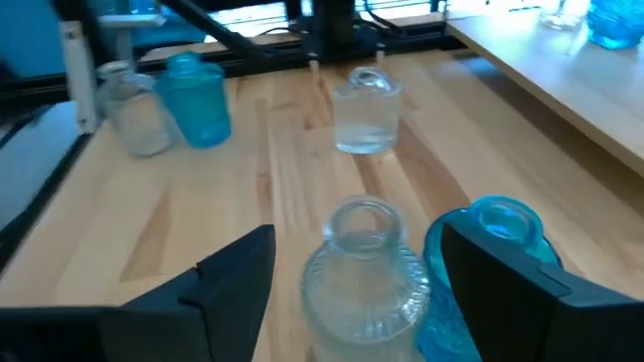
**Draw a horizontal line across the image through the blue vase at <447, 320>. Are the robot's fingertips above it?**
Yes.

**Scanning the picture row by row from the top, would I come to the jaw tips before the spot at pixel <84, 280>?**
Yes.

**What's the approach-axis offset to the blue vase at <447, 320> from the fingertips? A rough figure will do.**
27 millimetres.

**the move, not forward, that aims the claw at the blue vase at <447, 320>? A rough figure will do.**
The offset is 47 millimetres right and 62 millimetres down.

